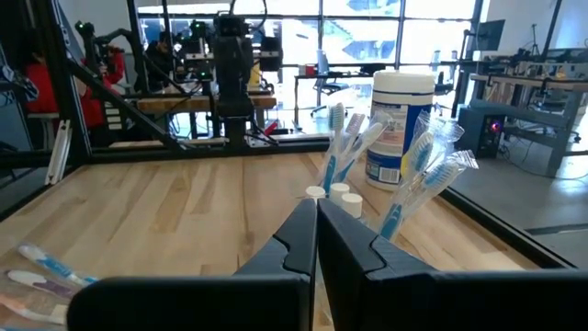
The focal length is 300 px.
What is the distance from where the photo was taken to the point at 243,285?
0.114ft

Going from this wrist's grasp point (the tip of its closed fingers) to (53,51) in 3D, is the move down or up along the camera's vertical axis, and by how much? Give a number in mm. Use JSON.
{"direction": "up", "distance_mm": 251}

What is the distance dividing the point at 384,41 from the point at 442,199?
15.222ft

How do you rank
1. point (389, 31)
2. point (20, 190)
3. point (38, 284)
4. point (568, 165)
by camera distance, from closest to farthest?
point (38, 284)
point (20, 190)
point (568, 165)
point (389, 31)

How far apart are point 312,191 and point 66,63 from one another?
634 mm

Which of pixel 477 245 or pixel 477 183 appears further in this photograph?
pixel 477 183

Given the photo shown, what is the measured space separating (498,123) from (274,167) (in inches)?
128.61

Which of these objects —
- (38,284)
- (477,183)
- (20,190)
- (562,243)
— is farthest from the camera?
(477,183)

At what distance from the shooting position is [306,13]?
444.5 cm

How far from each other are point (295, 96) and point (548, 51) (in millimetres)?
3080

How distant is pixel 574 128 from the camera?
2.694 metres

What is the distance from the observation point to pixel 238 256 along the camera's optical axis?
0.387 metres

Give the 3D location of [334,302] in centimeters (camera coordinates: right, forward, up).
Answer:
(1.2, 8.3, -3.9)

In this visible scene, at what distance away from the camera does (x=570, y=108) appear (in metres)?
2.674

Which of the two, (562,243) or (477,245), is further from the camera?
(562,243)

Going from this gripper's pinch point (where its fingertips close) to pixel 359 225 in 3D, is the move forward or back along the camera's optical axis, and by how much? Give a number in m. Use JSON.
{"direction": "back", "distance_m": 0.027}

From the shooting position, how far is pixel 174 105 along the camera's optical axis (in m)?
1.671

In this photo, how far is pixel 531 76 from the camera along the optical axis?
2.963 m

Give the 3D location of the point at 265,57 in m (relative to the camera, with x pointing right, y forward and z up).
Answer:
(-0.053, 0.588, 0.206)

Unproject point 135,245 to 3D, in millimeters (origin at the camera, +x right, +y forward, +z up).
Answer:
(-217, 408, -115)

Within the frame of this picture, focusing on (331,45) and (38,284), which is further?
(331,45)

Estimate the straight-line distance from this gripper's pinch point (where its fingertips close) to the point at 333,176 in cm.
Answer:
26.3

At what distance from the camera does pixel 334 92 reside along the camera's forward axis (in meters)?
4.600

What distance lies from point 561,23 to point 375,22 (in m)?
2.200

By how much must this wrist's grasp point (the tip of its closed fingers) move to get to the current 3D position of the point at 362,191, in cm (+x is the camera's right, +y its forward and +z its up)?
(12.1, 45.7, -3.7)

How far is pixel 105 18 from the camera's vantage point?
3158mm

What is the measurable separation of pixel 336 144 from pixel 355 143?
26mm
